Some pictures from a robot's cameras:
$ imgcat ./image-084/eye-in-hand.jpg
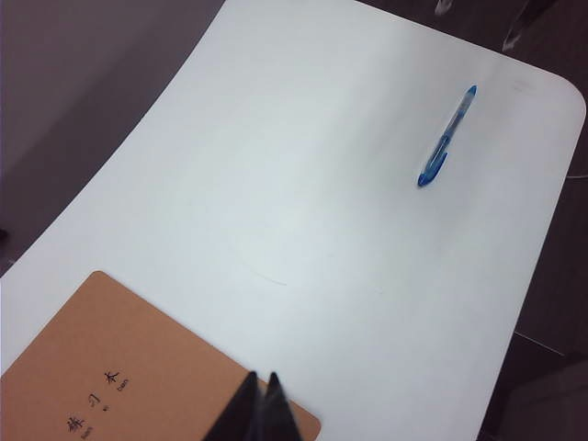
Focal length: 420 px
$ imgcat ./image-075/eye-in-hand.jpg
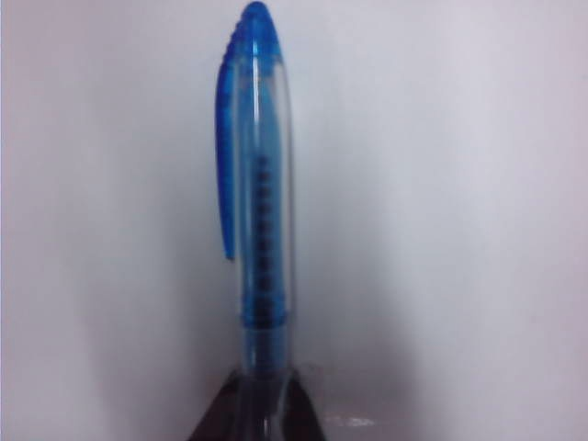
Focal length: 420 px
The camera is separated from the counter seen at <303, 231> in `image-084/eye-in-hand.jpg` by 41.7 cm.
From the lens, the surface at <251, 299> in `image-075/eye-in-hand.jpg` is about 9.6 cm away.
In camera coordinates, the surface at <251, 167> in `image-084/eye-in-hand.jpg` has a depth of 45.0 cm.
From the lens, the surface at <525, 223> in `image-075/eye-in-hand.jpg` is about 9.7 cm away.
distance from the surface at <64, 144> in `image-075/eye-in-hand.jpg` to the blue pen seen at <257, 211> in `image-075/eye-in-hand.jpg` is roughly 4.7 cm
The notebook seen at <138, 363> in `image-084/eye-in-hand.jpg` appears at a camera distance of 36.4 cm.
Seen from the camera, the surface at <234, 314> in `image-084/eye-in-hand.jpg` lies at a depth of 38.4 cm.
